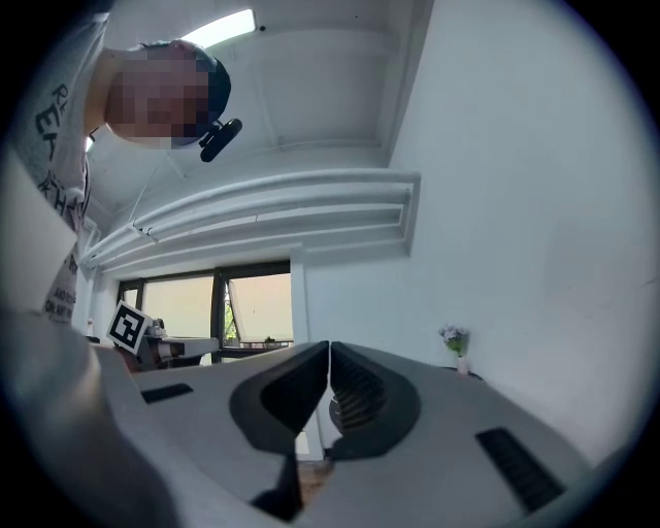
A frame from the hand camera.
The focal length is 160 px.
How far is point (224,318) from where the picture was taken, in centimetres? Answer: About 142.7cm.
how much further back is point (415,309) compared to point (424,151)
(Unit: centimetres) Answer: About 29.9cm.
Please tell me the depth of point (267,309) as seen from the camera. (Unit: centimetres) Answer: About 150.6cm.
